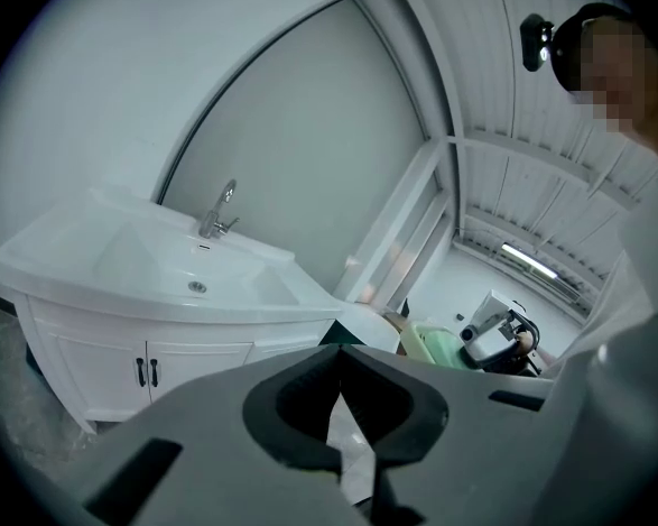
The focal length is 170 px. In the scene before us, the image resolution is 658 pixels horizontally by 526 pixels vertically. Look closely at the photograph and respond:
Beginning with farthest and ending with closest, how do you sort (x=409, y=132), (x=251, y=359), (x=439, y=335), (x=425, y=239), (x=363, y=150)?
(x=425, y=239) → (x=409, y=132) → (x=363, y=150) → (x=251, y=359) → (x=439, y=335)

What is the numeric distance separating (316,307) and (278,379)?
550 mm

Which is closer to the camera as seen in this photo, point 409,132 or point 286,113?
point 286,113

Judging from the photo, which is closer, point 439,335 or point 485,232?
point 439,335

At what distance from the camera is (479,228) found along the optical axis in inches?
113.84

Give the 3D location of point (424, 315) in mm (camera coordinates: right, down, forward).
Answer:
(2438, 1366, 3870)

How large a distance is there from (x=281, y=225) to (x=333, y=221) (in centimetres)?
43.7

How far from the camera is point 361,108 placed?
0.943 meters

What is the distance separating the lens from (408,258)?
2.458 metres

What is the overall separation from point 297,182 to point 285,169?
11.2 cm

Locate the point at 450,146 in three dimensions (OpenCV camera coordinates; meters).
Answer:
(1.473, -1.449, 1.546)

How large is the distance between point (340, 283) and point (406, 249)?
1.367m

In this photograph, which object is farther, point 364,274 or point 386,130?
point 364,274

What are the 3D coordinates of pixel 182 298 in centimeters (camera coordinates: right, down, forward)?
(-29.6, 7.2, 27.9)

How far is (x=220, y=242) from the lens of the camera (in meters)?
0.669

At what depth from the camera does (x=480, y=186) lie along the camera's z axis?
192.4 centimetres

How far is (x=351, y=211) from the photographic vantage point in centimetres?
138.6

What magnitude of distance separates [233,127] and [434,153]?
1885 millimetres

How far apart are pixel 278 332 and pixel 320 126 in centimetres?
112.5

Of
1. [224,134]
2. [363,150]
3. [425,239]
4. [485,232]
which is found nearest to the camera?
[224,134]

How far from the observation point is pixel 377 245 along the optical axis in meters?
1.650

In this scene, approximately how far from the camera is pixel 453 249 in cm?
375.9

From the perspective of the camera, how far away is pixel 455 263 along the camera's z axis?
3.692 meters
